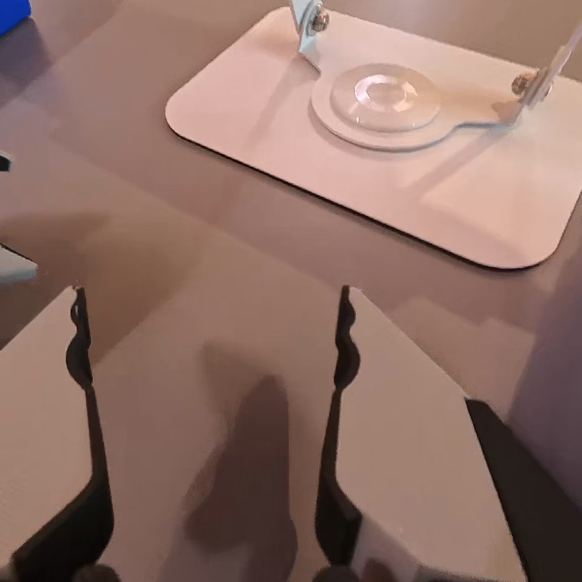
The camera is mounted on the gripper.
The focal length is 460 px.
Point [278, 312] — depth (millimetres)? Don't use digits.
Two hundred eleven millimetres
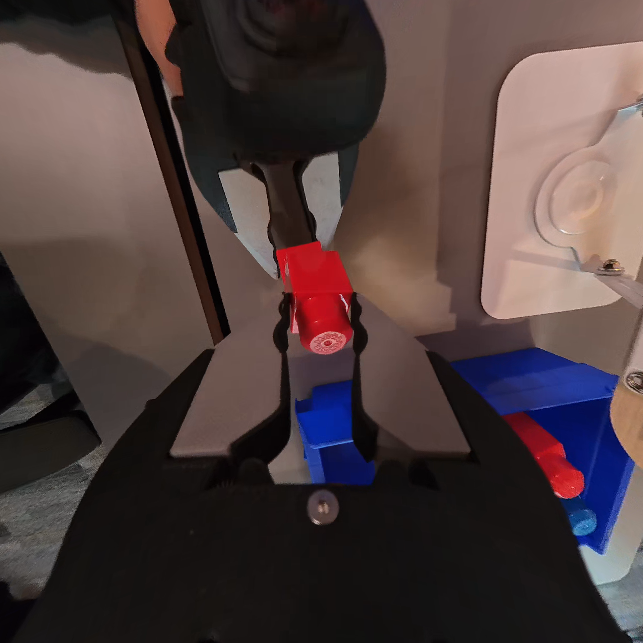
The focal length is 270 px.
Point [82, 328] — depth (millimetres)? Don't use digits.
Two hundred sixty-nine millimetres
